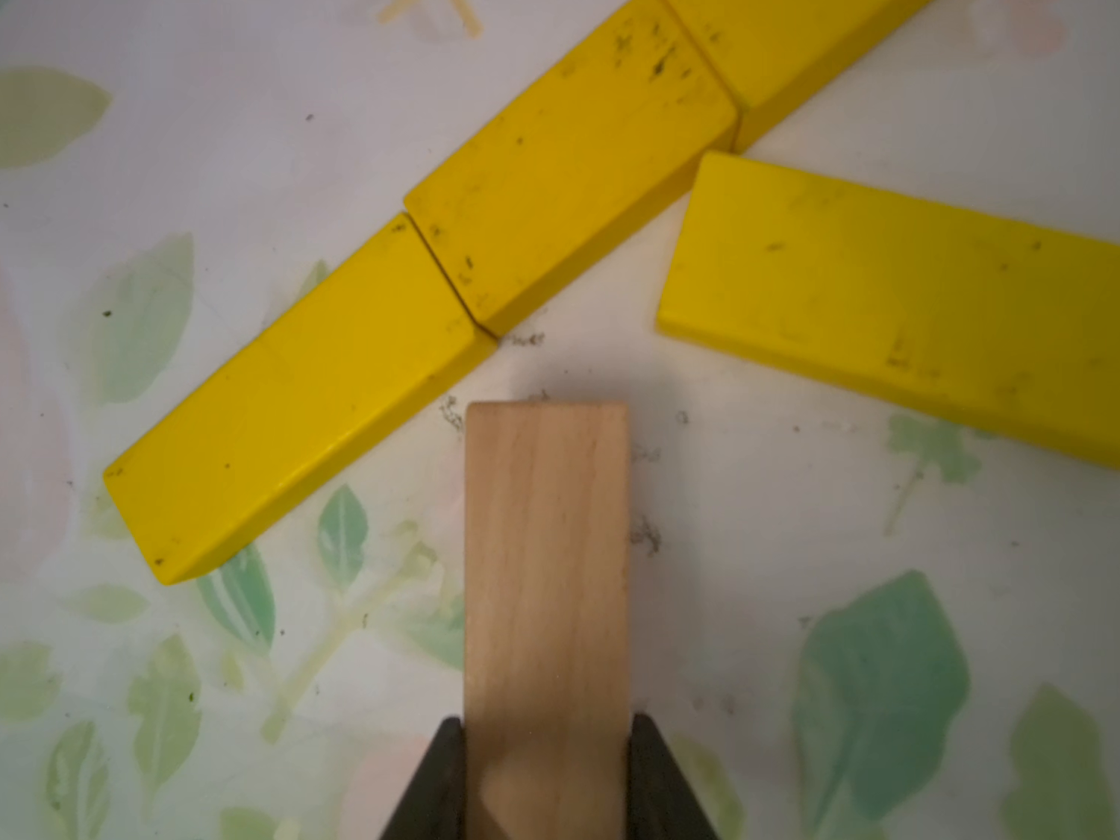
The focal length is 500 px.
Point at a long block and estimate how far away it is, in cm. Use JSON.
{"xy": [375, 342], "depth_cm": 10.7}
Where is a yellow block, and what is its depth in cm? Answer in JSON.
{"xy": [589, 153], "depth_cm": 9.8}
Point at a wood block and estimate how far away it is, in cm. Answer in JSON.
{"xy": [545, 653], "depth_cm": 8.6}
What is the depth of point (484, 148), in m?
0.101
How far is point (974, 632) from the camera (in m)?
0.098
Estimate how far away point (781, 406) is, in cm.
10.2
